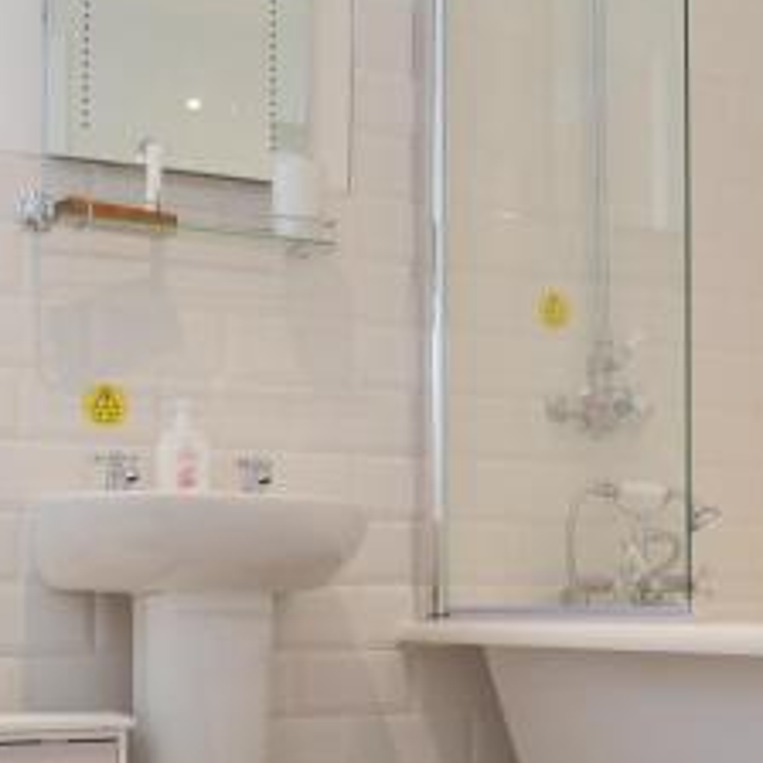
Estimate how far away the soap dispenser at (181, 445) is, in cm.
259.6
